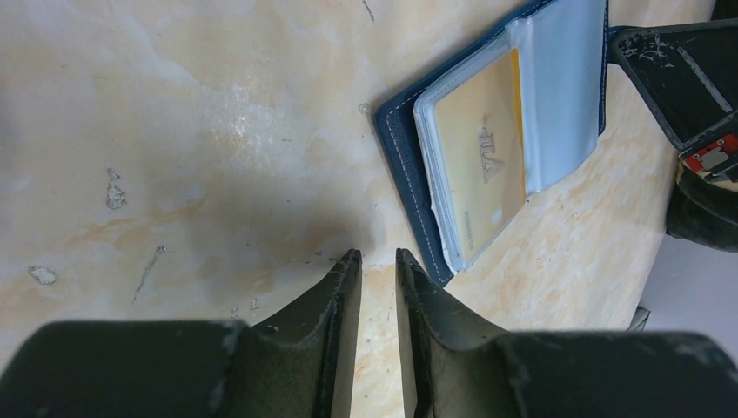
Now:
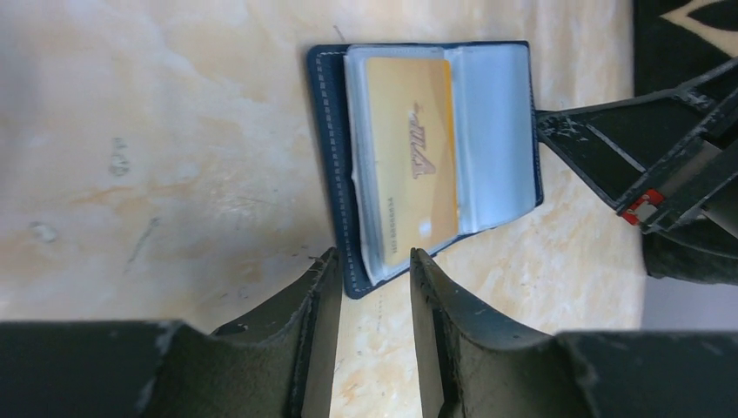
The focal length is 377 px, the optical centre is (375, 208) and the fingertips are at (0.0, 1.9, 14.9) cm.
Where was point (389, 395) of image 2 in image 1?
[394, 371]
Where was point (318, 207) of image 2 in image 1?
[335, 211]
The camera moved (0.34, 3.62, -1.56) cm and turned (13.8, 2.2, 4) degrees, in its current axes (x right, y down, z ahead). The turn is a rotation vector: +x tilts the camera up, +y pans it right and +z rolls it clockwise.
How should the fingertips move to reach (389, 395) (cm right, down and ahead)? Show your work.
In image 1: (394, 371)
Lens distortion: small
With the camera's turn undone = (394, 371) rotated by (-13.8, -2.2, -4) degrees = (398, 492)
Shift in y = 492 − 395 = 97 px
Pixels from centre = 492 − 208 = 284 px
Depth = (focal length × move down − pixels from centre × move ahead) / shift = (377 × 3.62 − 284 × (-1.56)) / 97 = (1364.74 − (-443.04)) / 97 = 1807.78 / 97 = 18.6 cm
Right of the camera = (x − centre x) × depth / focal length = (389 − 375) × 18.6 / 377 = 0.7 cm
Down from the camera = (y − centre y) × depth / focal length = (395 − 208) × 18.6 / 377 = 9.2 cm
Offset = (right, down, depth) − fingertips = (0.7, 9.2, 18.6) − (0.0, 1.9, 14.9) = (0.7, 7.3, 3.7) cm
Between the fingers? no
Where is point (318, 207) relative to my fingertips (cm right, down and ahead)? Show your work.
In image 1: (335, 211)
Lens distortion: small
With the camera's turn undone = (335, 211) rotated by (-13.8, -2.2, -4) degrees = (322, 307)
Shift in y = 307 − 207 = 100 px
Pixels from centre = 307 − 208 = 99 px
Depth = (focal length × move down − pixels from centre × move ahead) / shift = (377 × 3.62 − 99 × (-1.56)) / 100 = (1364.74 − (-154.44)) / 100 = 1519.18 / 100 = 15.2 cm
Right of the camera = (x − centre x) × depth / focal length = (318 − 375) × 15.2 / 377 = -2.3 cm
Down from the camera = (y − centre y) × depth / focal length = (207 − 208) × 15.2 / 377 = 0.0 cm
Offset = (right, down, depth) − fingertips = (-2.3, 0.0, 15.2) − (0.0, 1.9, 14.9) = (-2.3, -1.9, 0.3) cm
Between the fingers? no
